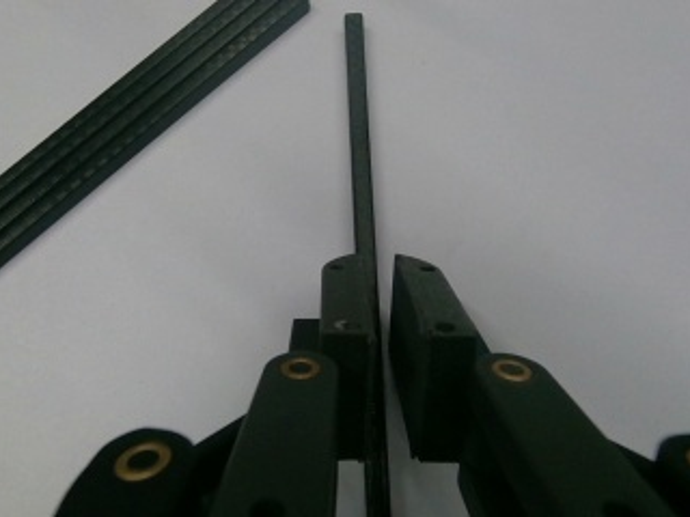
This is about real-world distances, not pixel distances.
As the crow flies, the spot at pixel 192,54 to the spot at pixel 499,89 is 9.8 centimetres.
As the crow flies, the spot at pixel 626,26 to the spot at pixel 173,352 is 17.3 centimetres.
As the crow flies, the spot at pixel 328,343 to the spot at pixel 417,311 is 1.5 centimetres.
Between the spot at pixel 417,311 and the spot at pixel 499,89, the one that comes first in depth is the spot at pixel 417,311.
In this image, the depth of the spot at pixel 626,26 is roughly 15.6 centimetres.
The camera is separated from the spot at pixel 410,492 by 8.5 centimetres.
